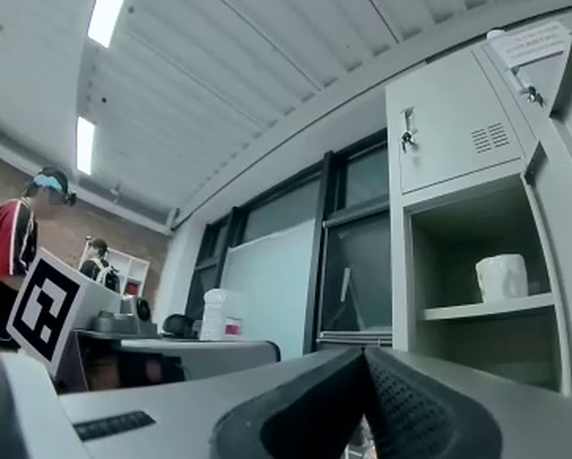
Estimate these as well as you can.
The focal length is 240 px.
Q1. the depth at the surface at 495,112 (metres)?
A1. 0.33 metres.

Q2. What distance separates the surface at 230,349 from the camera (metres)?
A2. 0.14 metres.

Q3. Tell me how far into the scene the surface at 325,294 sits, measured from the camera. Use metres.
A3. 1.55 metres.

